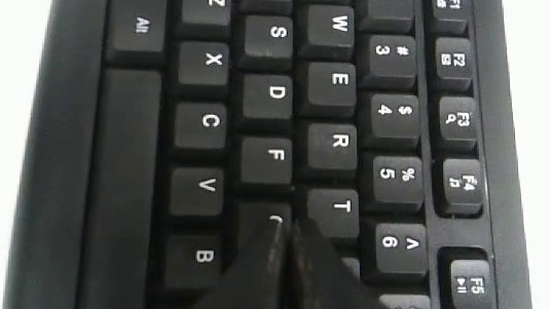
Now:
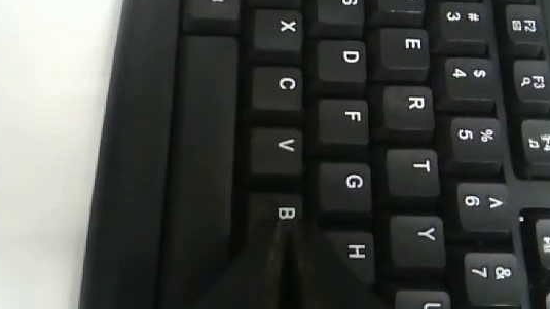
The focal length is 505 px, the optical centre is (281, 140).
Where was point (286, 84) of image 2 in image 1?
[209, 121]
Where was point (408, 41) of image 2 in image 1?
[336, 76]
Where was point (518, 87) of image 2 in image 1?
[443, 125]
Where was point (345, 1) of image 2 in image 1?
[274, 33]
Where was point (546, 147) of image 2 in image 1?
[466, 186]
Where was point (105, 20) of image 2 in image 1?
[30, 44]
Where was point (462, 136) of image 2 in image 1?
[383, 175]
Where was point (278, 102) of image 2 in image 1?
[200, 139]
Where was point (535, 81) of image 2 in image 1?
[460, 118]
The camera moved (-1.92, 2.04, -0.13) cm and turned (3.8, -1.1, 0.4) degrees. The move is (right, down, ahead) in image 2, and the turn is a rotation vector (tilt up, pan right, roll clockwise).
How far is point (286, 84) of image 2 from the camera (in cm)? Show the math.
Match in image 1: (209, 121)
Lens distortion: small
Without the rotation = (209, 121) rotated by (-3.8, 1.1, -0.4) degrees = (219, 155)
Parallax in y = 155 − 84 = 71 px
Pixels from centre = 155 − 140 = 15 px
Depth = (focal length × move down − pixels from centre × move ahead) ÷ parallax = (505 × 2.04 − 15 × (-0.13)) ÷ 71 = (1030.2 − (-1.95)) ÷ 71 = 1032.15 ÷ 71 = 14.5 cm
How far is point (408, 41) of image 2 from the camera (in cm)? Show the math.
Match in image 1: (336, 76)
Lens distortion: small
Without the rotation = (336, 76) rotated by (-3.8, 1.1, -0.4) degrees = (345, 109)
Parallax in y = 109 − 41 = 68 px
Pixels from centre = 109 − 140 = -31 px
Depth = (focal length × move down − pixels from centre × move ahead) ÷ parallax = (505 × 2.04 − (-31) × (-0.13)) ÷ 68 = (1030.2 − 4.03) ÷ 68 = 1026.17 ÷ 68 = 15.1 cm
